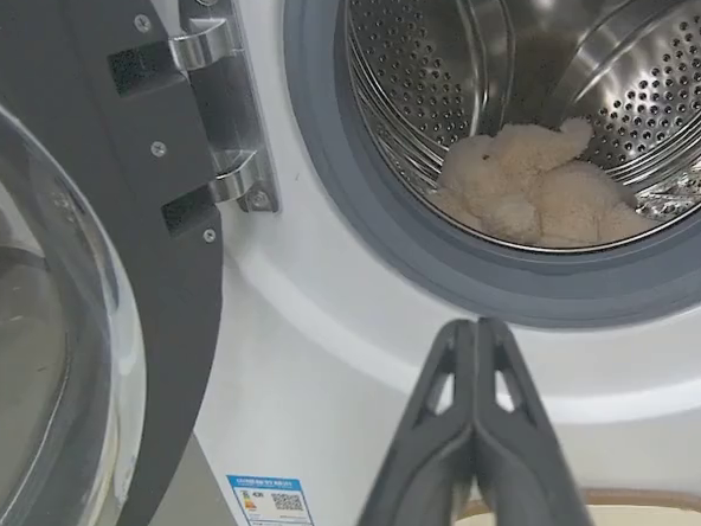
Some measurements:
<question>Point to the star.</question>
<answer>I don't see the star anywhere in the frame.</answer>
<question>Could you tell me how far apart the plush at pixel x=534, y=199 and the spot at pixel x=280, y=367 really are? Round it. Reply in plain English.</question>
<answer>approx 0.28 m</answer>
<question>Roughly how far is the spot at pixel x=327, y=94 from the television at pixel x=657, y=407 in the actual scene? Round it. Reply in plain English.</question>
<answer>I can't spot any television.</answer>
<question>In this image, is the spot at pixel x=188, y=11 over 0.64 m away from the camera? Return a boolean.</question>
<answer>False</answer>
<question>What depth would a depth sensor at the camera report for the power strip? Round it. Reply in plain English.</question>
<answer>I can't tell, because I don't see any power strip.</answer>
